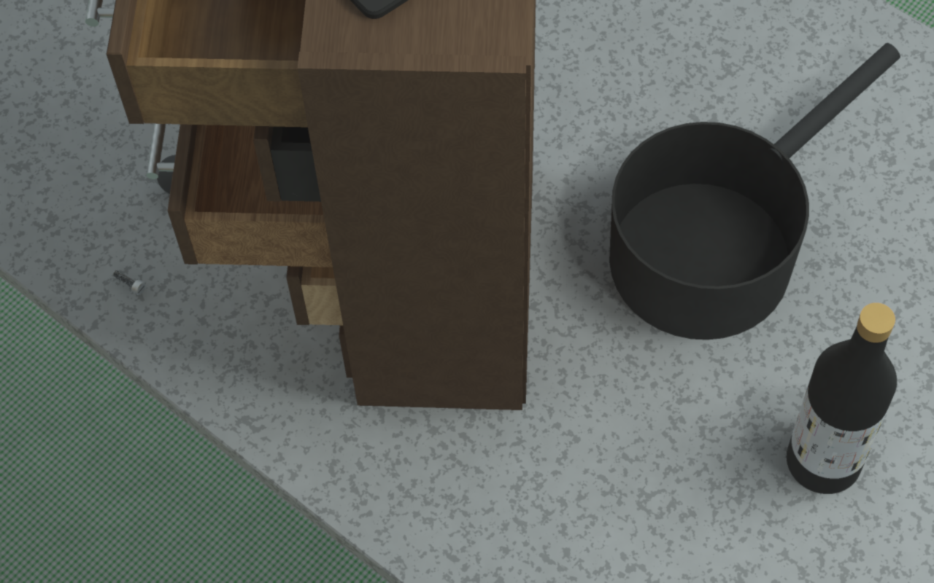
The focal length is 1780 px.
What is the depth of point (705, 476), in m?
1.79
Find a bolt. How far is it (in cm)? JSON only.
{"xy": [134, 285], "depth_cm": 189.4}
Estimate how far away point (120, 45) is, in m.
1.36
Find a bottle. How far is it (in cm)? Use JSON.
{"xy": [844, 406], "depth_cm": 161.2}
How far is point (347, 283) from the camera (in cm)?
161.1
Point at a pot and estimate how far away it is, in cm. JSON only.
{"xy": [716, 218], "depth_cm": 193.1}
